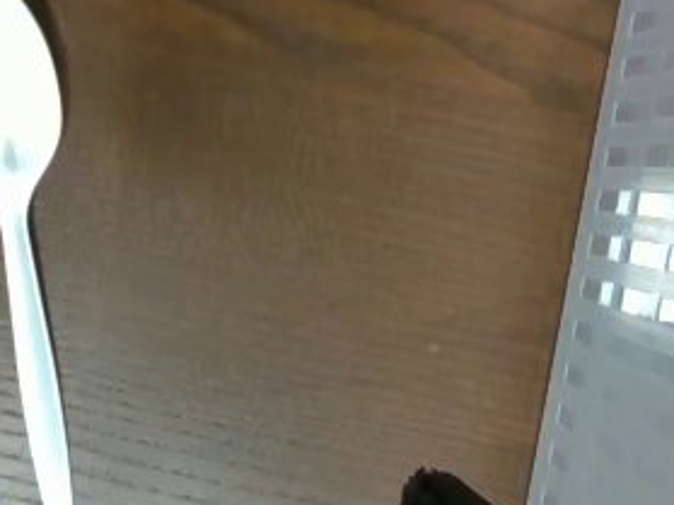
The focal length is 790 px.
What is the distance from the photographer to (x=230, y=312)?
0.245 m

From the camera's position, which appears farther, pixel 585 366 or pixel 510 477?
pixel 510 477

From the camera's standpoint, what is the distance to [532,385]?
0.274 m

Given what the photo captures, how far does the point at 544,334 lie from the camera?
0.272 meters

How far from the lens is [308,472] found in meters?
0.257

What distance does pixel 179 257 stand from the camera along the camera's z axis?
0.783 feet

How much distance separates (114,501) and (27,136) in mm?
118

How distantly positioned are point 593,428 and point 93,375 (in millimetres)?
148

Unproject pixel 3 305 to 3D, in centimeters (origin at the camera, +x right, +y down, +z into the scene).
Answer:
(-10.2, 1.6, 22.7)

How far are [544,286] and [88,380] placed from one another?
0.491ft

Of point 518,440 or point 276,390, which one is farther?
point 518,440

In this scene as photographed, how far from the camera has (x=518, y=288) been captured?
0.268m

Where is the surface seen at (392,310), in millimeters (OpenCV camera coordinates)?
(16, 18, 258)

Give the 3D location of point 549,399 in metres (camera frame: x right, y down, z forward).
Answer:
(0.067, 0.047, 0.271)

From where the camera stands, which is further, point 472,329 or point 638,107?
point 472,329

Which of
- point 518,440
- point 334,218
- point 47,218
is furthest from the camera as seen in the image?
point 518,440

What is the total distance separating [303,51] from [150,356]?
0.105m

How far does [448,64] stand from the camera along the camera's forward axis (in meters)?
0.253

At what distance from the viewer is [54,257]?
0.751ft

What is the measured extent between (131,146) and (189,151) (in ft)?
0.058

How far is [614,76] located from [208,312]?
0.145 m

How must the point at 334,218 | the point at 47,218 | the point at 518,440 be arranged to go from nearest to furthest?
the point at 47,218
the point at 334,218
the point at 518,440

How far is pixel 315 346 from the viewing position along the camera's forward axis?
0.830ft
